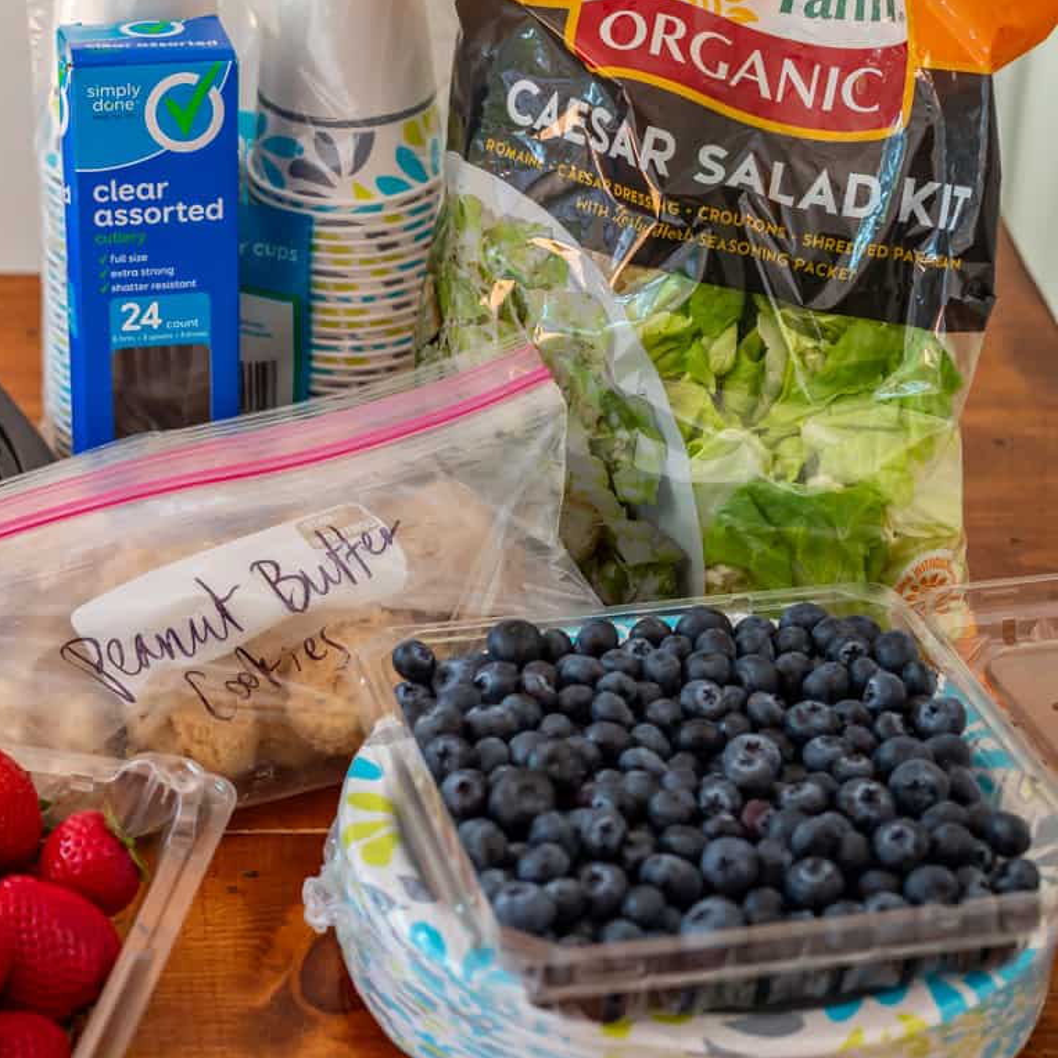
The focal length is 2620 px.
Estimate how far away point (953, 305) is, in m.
0.829
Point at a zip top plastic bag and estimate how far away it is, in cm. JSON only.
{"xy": [201, 576], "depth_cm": 81.6}
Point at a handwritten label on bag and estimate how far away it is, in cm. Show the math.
Position in the image: (233, 598)
Edge pixels: (63, 657), (395, 537)
Size in pixels = √((395 - 63)² + (657 - 537)²) = 353 px
True size ≈ 11.0 cm
Distance = focal length · true size / size in pixels = 2620 · 11.0 / 353 = 81.6 cm
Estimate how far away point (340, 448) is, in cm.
85.0
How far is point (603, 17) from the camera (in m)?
0.841
